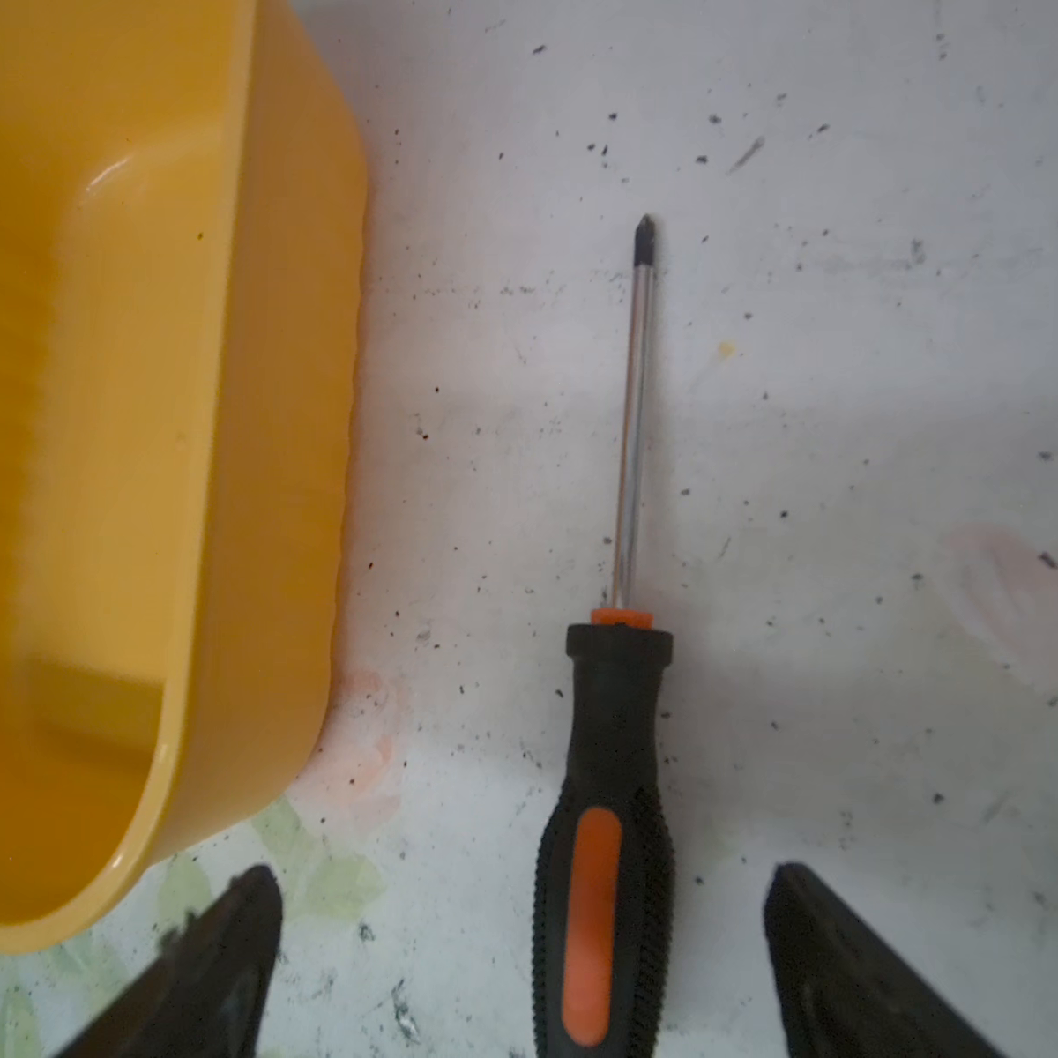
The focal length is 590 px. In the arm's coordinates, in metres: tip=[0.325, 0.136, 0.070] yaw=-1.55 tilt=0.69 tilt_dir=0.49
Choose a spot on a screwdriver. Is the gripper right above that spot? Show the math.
Screwdriver: pixel (608, 861)
Where the gripper would land: (575, 820)
Offset right in the image ≈ 0.008 m
Offset up in the image ≈ -0.007 m
Image right, in the arm's axes = (cos(yaw), sin(yaw)) = (cos(-1.55), sin(-1.55)) = (0.021, -1.000)
Image up, in the arm's axes = (-sin(yaw), cos(yaw)) = (1.000, 0.021)
Move = offset right × image right + offset up × image up = 0.008 × (0.021, -1.000) + (-0.007) × (1.000, 0.021) = (-0.007, -0.008) m
New position = tip + move = (0.325, 0.136) + (-0.007, -0.008) = (0.318, 0.128) m
Length of the move = √((-0.007)² + (-0.008)²) = 0.011 m
Lined up (within 0.02 m)? 0.011 < 0.02, so yes
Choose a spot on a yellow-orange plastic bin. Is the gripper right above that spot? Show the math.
Yellow-orange plastic bin: pixel (33, 666)
Where the gripper would land: (575, 820)
Offset right in the image ≈ -0.201 m
Offset up in the image ≈ 0.025 m
Image right, in the arm's axes = (cos(yaw), sin(yaw)) = (cos(-1.55), sin(-1.55)) = (0.021, -1.000)
Image up, in the arm's axes = (-sin(yaw), cos(yaw)) = (1.000, 0.021)
Move = offset right × image right + offset up × image up = -0.201 × (0.021, -1.000) + 0.025 × (1.000, 0.021) = (0.021, 0.202) m
New position = tip + move = (0.325, 0.136) + (0.021, 0.202) = (0.346, 0.338) m
Length of the move = √(0.021² + 0.202²) = 0.203 m
Lined up (within 0.02 m)? 0.203 ≥ 0.02, so no
